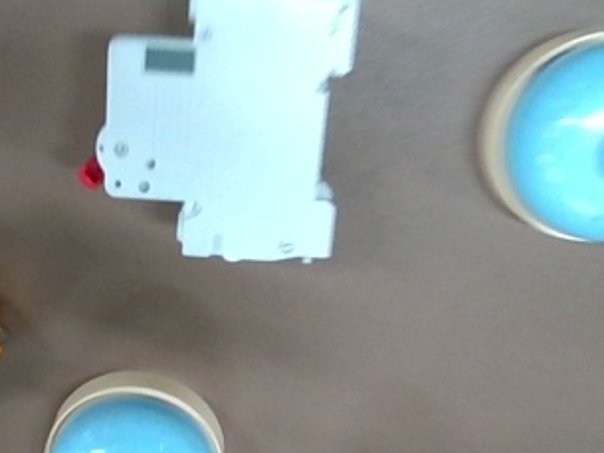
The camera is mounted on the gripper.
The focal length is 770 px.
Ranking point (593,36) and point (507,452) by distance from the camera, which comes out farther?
point (507,452)
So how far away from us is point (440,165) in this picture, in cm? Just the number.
25.7
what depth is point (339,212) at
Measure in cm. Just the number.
25.8
